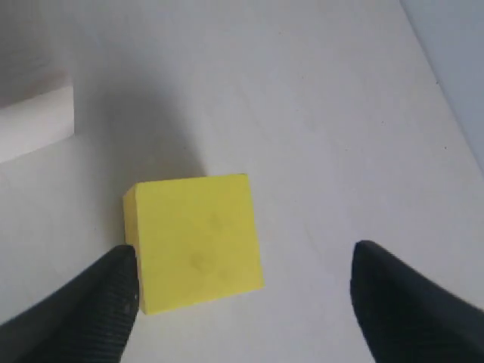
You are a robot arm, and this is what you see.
The yellow cube at (190,227) — depth? Roughly is fine.
Answer:
Roughly 7 in from the viewpoint.
how much to nudge the hand left or right for the yellow cube at (190,227)
Roughly is fine.
Answer:
Just about 1 in left.
